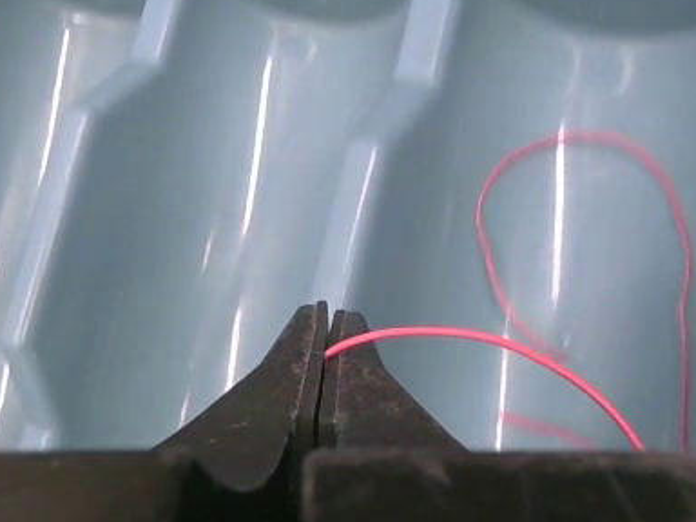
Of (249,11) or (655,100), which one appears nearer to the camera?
(655,100)

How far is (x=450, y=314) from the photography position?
9.82 inches

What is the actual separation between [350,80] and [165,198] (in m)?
0.09

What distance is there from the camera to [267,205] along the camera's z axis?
294mm

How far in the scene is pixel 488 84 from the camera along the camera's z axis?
25.4cm

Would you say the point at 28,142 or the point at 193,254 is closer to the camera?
the point at 193,254

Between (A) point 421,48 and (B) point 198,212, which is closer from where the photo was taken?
(A) point 421,48

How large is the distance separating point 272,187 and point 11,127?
14.7cm

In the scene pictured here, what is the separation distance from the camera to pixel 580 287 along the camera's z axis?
24.5 cm

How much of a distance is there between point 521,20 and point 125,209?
16.8 centimetres

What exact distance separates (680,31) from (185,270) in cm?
20.7

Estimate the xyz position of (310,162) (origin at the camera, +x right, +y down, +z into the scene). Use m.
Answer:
(-0.015, -0.040, 0.290)

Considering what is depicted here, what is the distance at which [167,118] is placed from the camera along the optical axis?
291 mm

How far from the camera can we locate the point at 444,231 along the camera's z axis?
248 mm

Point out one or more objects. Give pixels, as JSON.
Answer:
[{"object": "thin red cable", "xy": [464, 334]}]

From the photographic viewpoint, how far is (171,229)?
0.963ft

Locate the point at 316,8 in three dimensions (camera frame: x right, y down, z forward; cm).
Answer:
(-1.3, -10.7, 29.6)

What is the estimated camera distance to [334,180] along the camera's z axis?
284mm
